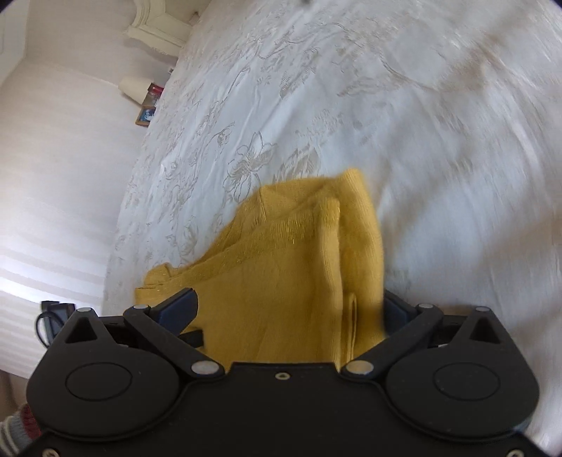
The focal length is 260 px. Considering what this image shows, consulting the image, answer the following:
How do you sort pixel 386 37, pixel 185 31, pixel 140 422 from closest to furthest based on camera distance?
pixel 140 422 → pixel 386 37 → pixel 185 31

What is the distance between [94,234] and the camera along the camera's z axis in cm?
126.8

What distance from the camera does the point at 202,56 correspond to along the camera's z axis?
76.9cm

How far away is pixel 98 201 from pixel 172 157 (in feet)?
3.966

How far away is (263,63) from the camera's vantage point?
0.282m

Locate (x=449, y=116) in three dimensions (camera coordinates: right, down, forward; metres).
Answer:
(0.079, -0.055, 0.097)

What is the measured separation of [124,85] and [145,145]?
99.1cm

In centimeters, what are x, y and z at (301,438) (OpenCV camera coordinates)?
(0.3, 3.8, 3.6)

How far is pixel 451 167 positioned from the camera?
96mm

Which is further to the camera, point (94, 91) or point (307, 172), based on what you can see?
point (94, 91)

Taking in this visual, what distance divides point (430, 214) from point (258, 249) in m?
0.106

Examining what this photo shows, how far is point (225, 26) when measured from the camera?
26.70 inches

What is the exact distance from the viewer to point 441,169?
0.327 ft

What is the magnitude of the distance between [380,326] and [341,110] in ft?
0.431

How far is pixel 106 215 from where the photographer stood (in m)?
1.347

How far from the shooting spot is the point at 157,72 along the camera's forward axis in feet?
4.718

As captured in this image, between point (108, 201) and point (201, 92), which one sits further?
point (108, 201)
